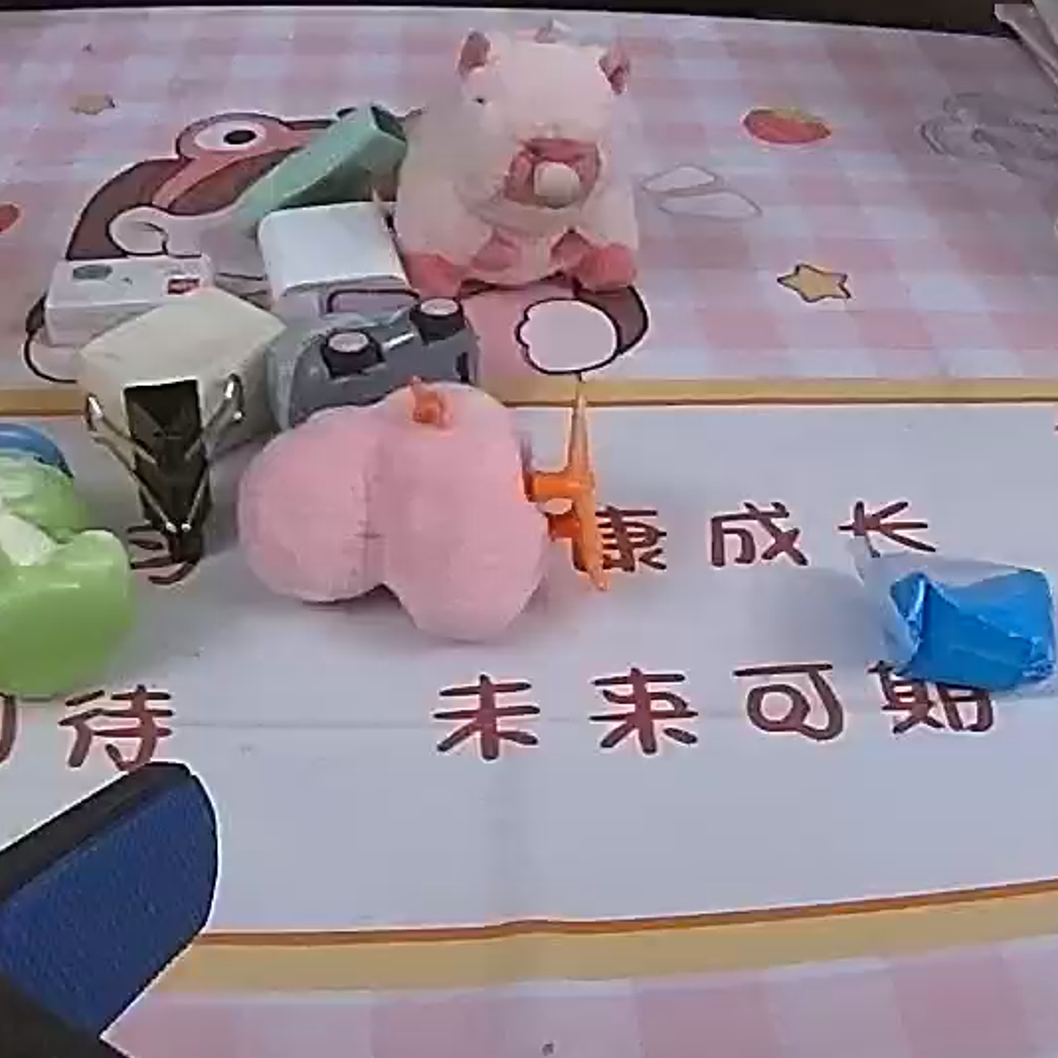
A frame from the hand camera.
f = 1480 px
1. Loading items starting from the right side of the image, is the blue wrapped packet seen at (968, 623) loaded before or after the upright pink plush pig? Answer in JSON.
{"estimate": "before"}
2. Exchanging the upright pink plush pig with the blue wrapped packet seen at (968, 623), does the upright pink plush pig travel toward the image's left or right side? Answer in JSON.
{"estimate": "right"}
